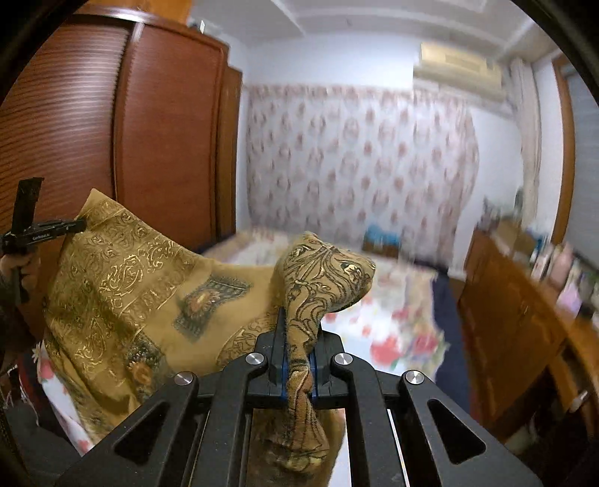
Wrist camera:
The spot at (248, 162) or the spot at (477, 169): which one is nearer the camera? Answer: the spot at (477, 169)
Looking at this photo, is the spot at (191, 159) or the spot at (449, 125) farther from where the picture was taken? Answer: the spot at (449, 125)
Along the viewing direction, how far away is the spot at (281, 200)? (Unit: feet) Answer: 7.3 ft
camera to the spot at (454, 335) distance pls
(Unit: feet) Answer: 2.6 ft
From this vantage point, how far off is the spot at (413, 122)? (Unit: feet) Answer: 5.0 ft
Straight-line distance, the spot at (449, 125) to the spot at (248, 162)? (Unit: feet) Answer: 6.4 ft
